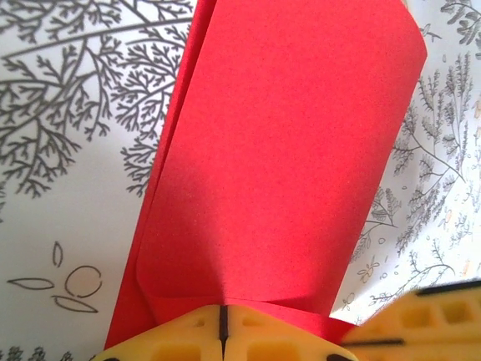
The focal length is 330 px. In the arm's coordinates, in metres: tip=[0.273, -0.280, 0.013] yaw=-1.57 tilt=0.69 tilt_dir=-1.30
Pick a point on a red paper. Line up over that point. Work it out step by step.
Red paper: pixel (291, 100)
Where the gripper would land: (219, 317)
Error right in the image: about 0.026 m
Error up in the image: about 0.061 m
Image right, in the arm's axes = (cos(yaw), sin(yaw)) = (cos(-1.57), sin(-1.57)) = (0.001, -1.000)
Image up, in the arm's axes = (-sin(yaw), cos(yaw)) = (1.000, 0.001)
Move = error right * image right + error up * image up = 0.026 * (0.001, -1.000) + 0.061 * (1.000, 0.001) = (0.061, -0.026) m
Goal = tip + move = (0.273, -0.280) + (0.061, -0.026) = (0.334, -0.306) m
Distance to move = sqrt(0.061^2 + (-0.026)^2) = 0.066 m
Lined up already (within 0.02 m)? 0.066 >= 0.02, so no
